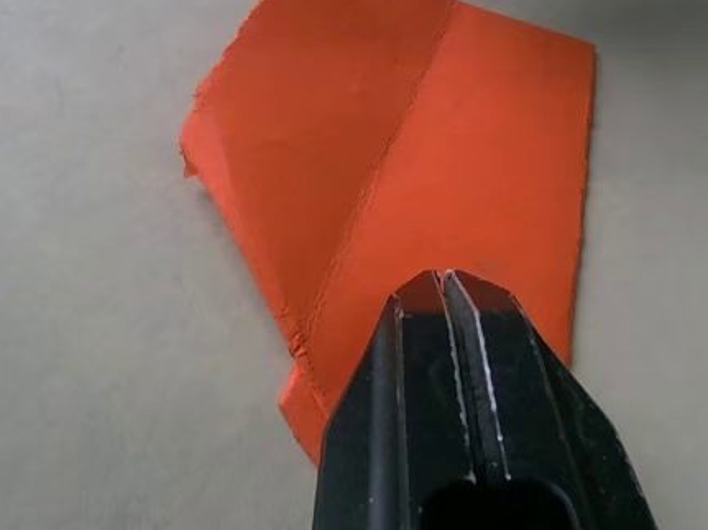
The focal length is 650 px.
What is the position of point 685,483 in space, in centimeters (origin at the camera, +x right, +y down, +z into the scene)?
(5.0, 3.3, 9.5)

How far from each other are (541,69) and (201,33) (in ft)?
0.246

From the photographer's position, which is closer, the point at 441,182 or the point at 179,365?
the point at 179,365

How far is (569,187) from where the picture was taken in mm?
124

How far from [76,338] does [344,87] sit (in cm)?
6.5

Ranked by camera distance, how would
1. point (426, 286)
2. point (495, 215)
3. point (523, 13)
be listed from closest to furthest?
point (426, 286)
point (495, 215)
point (523, 13)

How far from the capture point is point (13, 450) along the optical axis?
89 mm

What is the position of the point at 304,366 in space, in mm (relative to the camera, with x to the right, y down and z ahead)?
(-7, 15, 96)

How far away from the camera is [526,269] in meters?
0.110

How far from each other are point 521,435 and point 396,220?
0.056 m

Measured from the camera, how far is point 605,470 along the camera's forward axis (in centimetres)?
6.1

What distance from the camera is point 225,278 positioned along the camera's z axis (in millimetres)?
106

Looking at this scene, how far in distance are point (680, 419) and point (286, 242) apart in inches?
2.74

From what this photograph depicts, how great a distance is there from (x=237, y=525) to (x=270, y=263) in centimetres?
3.8

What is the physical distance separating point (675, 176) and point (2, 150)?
0.131 metres

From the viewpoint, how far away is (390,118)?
0.124 meters

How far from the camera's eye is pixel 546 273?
4.38 inches

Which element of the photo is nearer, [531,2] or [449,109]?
[449,109]

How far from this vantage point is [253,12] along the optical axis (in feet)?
0.434

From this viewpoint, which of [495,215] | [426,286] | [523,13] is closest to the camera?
[426,286]

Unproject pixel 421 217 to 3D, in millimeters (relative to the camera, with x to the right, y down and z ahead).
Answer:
(12, -8, 112)

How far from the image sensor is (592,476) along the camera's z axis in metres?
0.059
